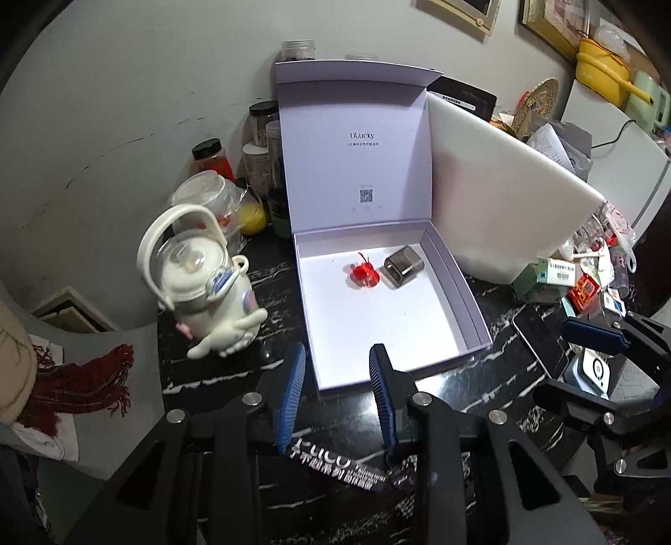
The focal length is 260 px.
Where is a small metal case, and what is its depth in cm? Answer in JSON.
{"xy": [403, 268], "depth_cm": 36.3}
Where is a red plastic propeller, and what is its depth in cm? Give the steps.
Location: (364, 274)
Edge pixels: (355, 265), (376, 285)
Span in the image = √((376 − 355)² + (285 − 265)²) = 29 px
Physical span ≈ 4.3 cm
Distance from the camera = focal length × physical span ÷ span in the image = 260 × 4.3 ÷ 29 = 38.6 cm
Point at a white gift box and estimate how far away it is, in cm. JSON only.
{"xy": [390, 331], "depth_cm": 34.4}
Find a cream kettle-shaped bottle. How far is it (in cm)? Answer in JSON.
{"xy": [205, 289], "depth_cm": 21.0}
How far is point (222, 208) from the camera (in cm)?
33.2
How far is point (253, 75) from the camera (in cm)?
34.0
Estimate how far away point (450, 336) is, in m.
0.34
